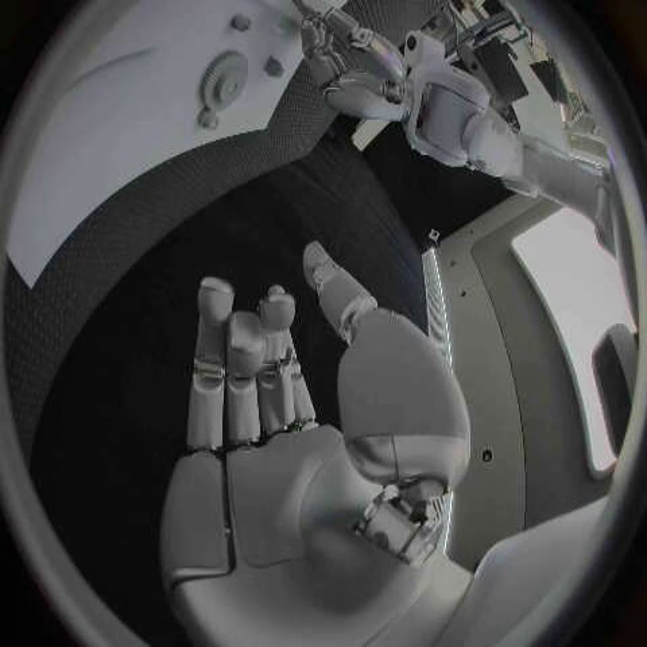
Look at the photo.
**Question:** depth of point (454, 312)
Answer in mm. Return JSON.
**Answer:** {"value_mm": 1672}

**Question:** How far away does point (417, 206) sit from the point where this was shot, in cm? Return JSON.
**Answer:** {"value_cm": 224.3}

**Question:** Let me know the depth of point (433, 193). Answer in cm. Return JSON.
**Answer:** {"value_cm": 204.7}

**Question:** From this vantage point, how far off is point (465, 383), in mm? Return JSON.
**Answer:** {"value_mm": 1255}

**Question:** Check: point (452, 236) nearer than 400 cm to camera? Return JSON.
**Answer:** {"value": true}

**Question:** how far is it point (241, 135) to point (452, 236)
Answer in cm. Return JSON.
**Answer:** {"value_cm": 302.0}

